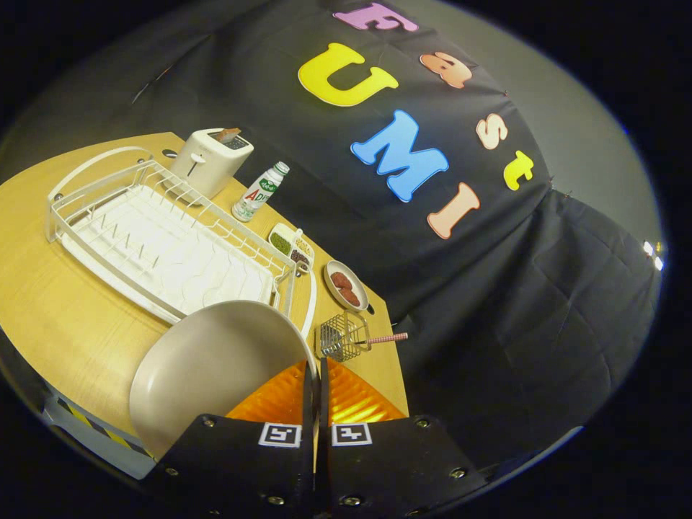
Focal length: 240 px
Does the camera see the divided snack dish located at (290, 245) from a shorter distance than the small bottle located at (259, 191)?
No.
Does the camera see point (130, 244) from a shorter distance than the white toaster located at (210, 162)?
Yes.
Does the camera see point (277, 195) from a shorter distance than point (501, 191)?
Yes.
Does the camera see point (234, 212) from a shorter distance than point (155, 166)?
No.
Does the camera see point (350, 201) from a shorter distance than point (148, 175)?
No.
